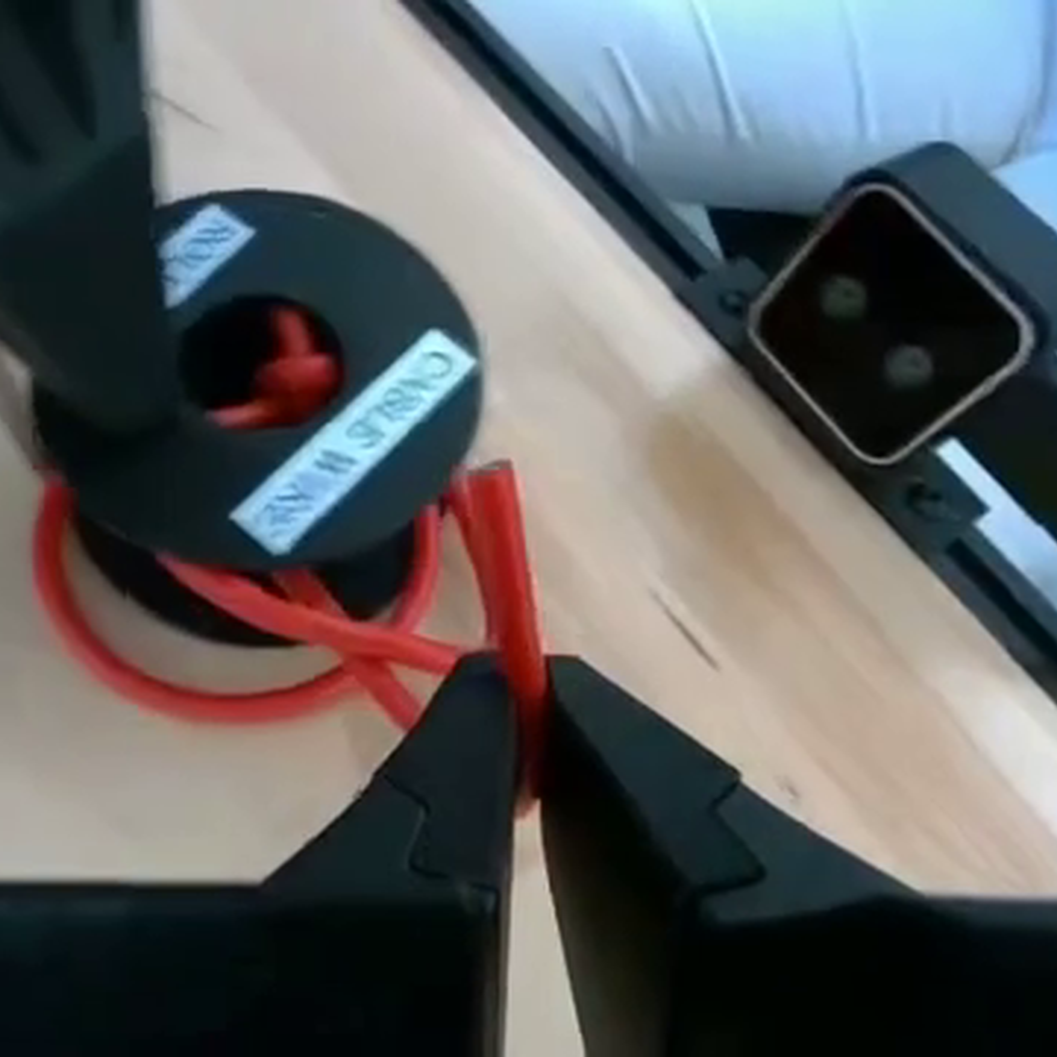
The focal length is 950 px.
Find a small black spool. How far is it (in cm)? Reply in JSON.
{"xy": [162, 482], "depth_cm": 13.1}
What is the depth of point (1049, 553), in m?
0.20
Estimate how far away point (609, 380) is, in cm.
20.0
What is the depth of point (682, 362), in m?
0.21
